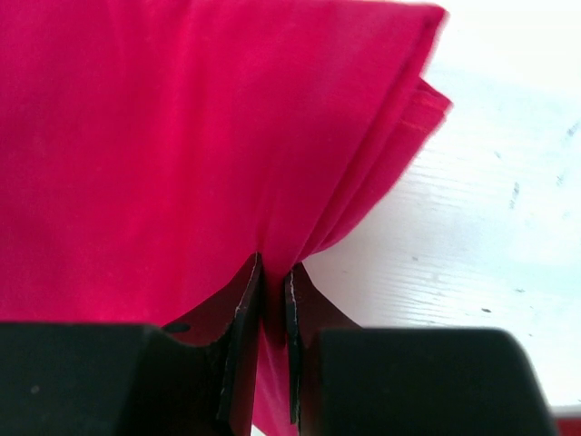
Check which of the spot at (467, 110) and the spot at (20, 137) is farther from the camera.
The spot at (467, 110)

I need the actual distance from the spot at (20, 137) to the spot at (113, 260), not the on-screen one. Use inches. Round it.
Approx. 3 inches

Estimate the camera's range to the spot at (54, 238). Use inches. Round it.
Approx. 7 inches

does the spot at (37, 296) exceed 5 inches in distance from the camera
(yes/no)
Yes

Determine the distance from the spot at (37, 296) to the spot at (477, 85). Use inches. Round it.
Approx. 11 inches

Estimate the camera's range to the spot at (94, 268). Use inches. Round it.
Approx. 7 inches

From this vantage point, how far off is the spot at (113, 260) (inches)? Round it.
Approx. 7 inches

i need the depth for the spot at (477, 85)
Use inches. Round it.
Approx. 8 inches

